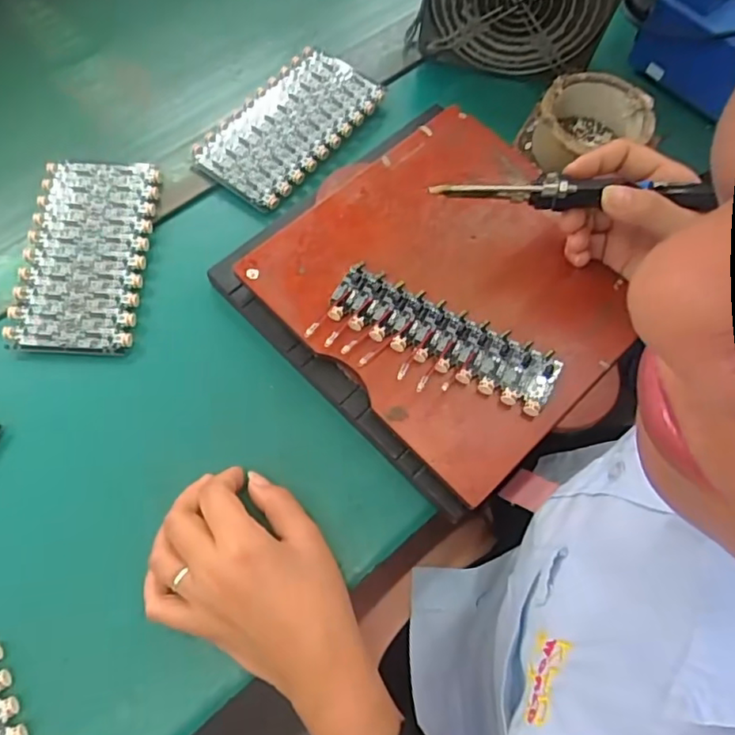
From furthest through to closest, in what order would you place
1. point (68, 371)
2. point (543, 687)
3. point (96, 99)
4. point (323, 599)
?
point (96, 99), point (68, 371), point (323, 599), point (543, 687)

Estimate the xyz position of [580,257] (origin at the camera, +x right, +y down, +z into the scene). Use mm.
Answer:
(142, -73, 400)

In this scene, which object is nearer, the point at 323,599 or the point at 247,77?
the point at 323,599

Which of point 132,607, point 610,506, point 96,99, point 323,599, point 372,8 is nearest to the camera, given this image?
point 610,506

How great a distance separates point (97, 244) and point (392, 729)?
0.39 m

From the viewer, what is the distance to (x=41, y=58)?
21.82 inches

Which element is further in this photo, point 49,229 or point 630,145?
point 49,229

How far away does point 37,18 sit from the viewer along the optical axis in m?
0.57

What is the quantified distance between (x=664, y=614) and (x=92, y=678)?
0.32 metres

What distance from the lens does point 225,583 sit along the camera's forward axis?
13.14 inches

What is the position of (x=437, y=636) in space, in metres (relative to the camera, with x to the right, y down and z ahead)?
(0.056, 0.216, 0.483)

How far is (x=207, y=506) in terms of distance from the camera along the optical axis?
1.151 ft

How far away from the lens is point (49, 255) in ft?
1.48

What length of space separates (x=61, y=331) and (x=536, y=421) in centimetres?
33.5

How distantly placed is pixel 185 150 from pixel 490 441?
350 mm

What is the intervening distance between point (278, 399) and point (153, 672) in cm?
18.3

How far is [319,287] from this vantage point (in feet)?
1.37

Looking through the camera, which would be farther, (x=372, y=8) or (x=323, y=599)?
(x=372, y=8)

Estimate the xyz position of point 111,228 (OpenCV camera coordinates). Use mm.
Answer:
(-196, -107, 464)

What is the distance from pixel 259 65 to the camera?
568 millimetres

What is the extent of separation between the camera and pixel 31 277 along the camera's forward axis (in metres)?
0.44

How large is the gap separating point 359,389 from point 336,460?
0.164ft

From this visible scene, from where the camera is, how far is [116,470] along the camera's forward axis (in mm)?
405
